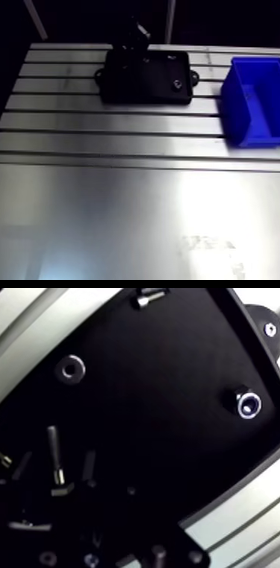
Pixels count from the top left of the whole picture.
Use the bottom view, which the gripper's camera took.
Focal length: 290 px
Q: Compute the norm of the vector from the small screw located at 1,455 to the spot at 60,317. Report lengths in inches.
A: Approx. 3.8 in.
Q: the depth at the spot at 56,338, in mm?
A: Approx. 157 mm.
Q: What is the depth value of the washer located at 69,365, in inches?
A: Approx. 6.4 in.
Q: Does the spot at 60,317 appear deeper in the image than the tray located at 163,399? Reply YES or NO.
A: NO.
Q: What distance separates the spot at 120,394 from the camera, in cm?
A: Approx. 17.5 cm.
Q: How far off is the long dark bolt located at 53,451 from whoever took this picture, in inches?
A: Approx. 6.8 in.
